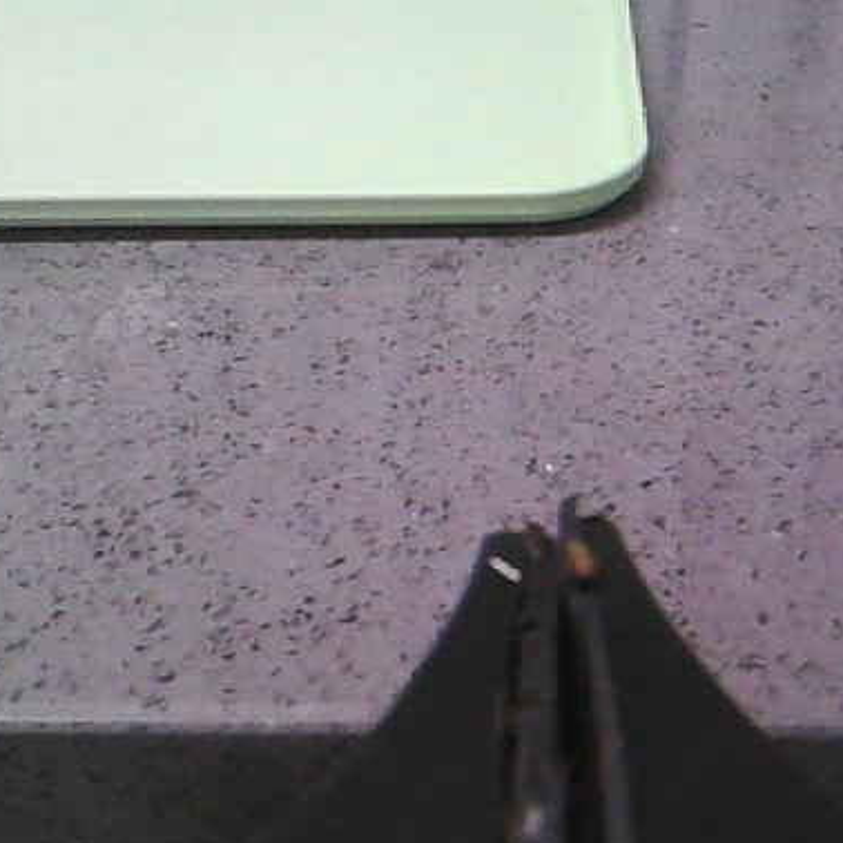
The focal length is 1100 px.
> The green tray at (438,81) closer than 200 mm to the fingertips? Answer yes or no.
no
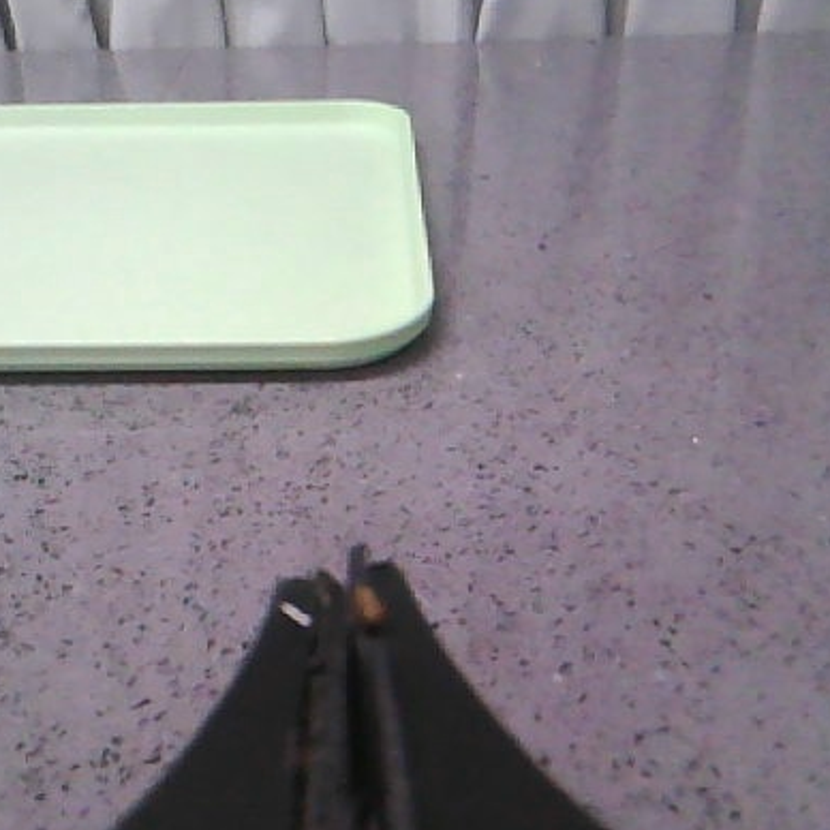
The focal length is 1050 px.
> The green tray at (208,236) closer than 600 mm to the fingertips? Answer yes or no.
yes
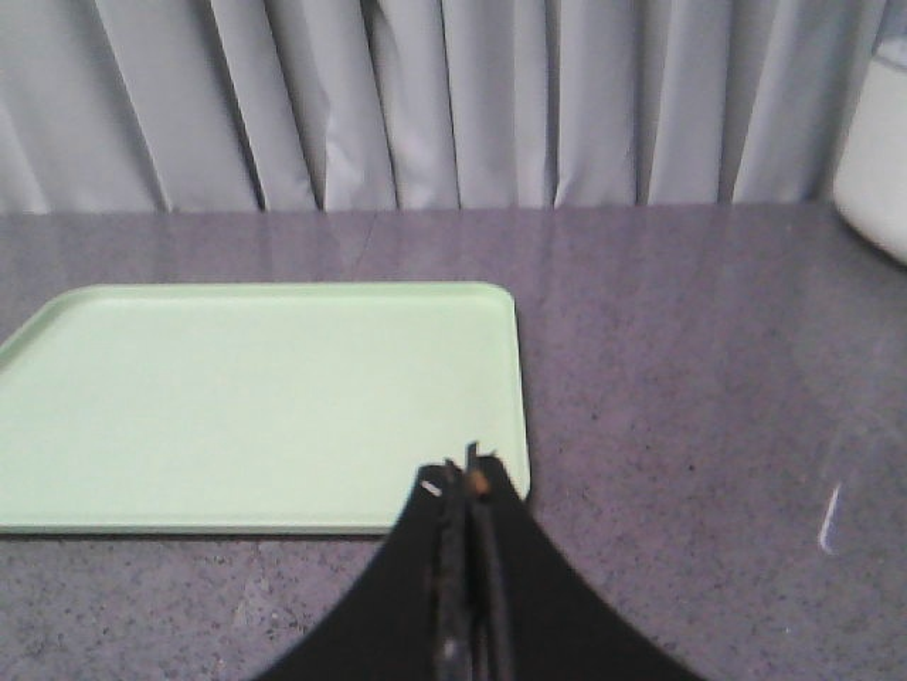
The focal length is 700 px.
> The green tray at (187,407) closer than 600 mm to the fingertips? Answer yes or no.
yes
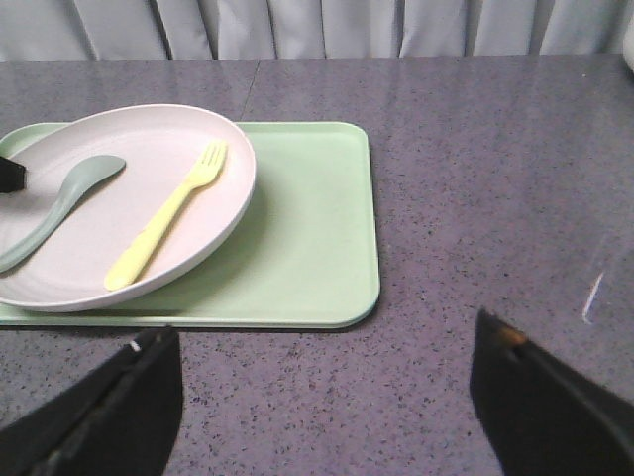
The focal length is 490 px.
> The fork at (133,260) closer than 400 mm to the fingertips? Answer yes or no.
yes
